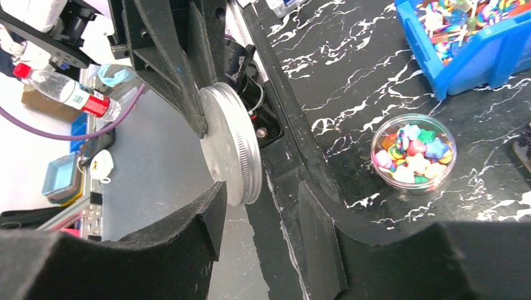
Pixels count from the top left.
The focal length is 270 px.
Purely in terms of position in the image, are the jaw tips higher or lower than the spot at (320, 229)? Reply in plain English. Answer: In the image, the jaw tips appear higher than the spot at (320, 229).
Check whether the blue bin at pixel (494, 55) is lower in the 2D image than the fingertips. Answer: No.
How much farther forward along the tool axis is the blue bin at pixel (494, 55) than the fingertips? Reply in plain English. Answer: The approach depth from the fingertips to the blue bin at pixel (494, 55) is about 16.8 centimeters.
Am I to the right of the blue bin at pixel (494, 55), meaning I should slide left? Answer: No
